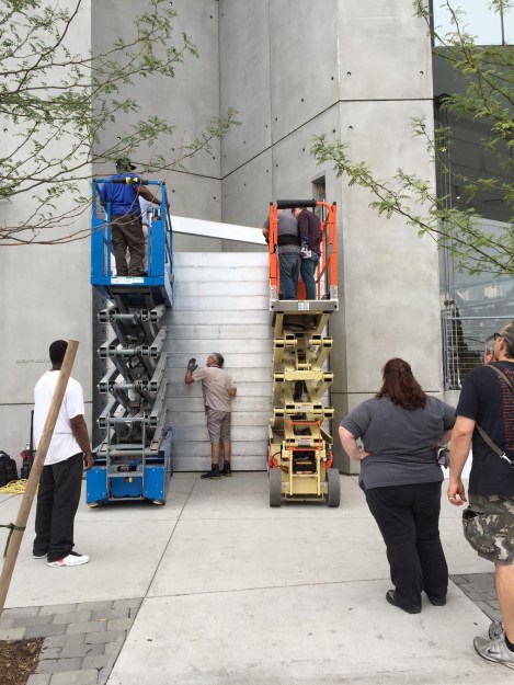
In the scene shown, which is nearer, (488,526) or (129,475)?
(488,526)

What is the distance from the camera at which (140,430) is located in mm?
7352

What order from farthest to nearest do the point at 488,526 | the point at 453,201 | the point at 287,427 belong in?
the point at 453,201
the point at 287,427
the point at 488,526

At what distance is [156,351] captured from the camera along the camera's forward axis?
6820 mm

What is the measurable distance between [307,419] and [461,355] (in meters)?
3.32

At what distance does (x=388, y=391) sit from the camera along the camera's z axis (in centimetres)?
388

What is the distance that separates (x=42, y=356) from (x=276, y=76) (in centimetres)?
661

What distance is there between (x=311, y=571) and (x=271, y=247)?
12.4 feet

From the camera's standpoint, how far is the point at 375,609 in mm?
3785

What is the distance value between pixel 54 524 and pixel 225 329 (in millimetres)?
5022

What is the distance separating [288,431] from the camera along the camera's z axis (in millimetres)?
6781

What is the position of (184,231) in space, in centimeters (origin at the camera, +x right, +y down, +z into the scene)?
(-129, -198, 1017)

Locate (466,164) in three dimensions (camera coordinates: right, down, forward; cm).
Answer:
(350, -297, 953)

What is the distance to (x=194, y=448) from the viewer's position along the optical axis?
29.8ft

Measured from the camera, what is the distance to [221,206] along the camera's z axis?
12.8 metres

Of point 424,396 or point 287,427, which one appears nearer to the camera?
point 424,396

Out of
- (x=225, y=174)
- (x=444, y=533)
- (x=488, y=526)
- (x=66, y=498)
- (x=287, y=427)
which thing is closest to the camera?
(x=488, y=526)

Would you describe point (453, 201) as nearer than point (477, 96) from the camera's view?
No

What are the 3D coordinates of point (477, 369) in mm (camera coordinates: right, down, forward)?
(1244, 155, 3215)

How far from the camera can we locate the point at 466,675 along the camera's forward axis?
2.97m

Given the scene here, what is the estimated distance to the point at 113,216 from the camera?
636cm

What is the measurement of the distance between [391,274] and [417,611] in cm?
589

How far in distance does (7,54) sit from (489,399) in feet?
11.7
